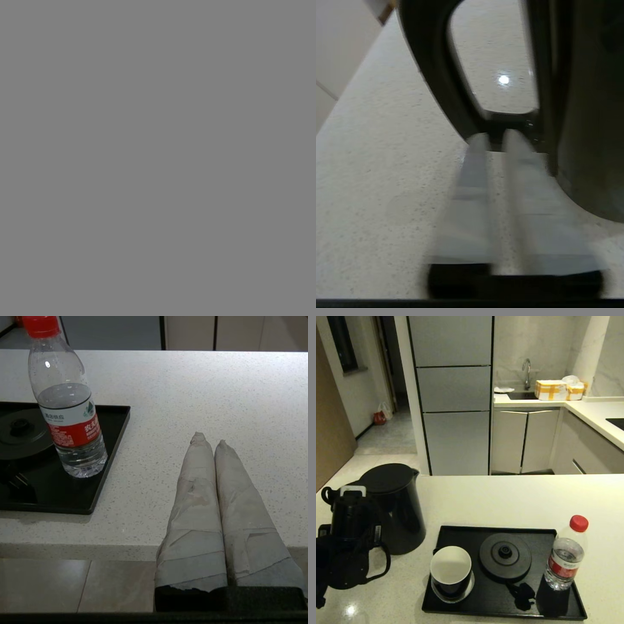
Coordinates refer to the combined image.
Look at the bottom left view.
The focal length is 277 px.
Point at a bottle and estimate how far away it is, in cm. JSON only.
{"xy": [71, 414], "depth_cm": 33.1}
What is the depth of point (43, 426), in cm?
46.6
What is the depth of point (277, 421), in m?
0.514
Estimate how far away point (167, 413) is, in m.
0.535
